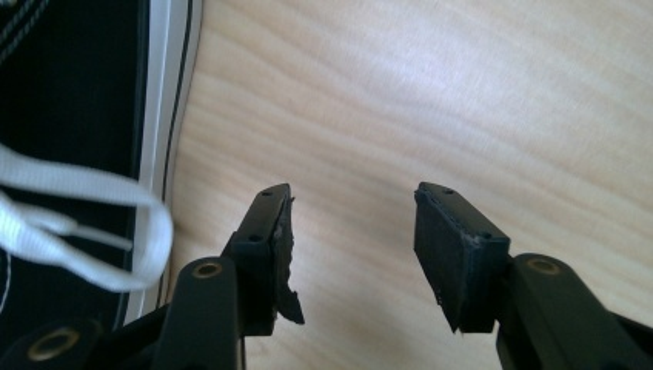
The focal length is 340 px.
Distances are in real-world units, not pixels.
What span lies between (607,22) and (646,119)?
0.140ft

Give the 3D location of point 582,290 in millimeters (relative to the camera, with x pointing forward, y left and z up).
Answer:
(60, -46, -19)

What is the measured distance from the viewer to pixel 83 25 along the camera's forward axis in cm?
10.6

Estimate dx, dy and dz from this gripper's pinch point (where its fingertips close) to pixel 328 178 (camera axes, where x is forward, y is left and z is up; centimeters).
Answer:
(3.2, 0.8, 0.9)

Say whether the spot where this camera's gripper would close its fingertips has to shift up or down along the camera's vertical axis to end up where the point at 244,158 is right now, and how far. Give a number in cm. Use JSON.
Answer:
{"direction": "up", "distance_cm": 1.8}

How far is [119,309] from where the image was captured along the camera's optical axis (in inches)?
4.57

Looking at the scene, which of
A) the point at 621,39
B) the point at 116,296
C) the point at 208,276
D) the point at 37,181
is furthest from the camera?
the point at 621,39

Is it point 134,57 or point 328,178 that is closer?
point 134,57

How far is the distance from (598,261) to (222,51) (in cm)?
18.3

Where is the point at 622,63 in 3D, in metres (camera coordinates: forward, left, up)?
(0.136, -0.122, 0.049)

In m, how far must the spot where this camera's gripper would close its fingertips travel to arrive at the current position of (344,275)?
0.046

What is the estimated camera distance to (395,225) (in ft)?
0.471

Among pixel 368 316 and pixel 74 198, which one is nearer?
pixel 74 198

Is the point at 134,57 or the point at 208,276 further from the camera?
the point at 134,57

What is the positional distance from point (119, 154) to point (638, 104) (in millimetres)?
200

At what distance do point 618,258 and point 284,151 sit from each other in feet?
0.481

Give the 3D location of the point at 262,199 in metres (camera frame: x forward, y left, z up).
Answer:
(0.092, 0.017, -0.004)

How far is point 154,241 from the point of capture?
122mm

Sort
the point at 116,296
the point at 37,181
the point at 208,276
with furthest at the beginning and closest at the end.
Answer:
the point at 116,296 → the point at 37,181 → the point at 208,276

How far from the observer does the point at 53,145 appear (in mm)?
99

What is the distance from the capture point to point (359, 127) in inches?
5.66

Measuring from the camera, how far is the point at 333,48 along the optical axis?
0.472ft

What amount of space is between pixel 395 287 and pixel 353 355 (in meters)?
0.035

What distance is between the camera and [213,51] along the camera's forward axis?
14.7cm

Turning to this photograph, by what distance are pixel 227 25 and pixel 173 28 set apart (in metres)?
0.028

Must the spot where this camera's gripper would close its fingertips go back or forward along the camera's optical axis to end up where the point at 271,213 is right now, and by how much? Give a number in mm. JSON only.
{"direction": "back", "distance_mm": 29}

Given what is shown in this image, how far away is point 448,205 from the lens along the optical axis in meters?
0.084
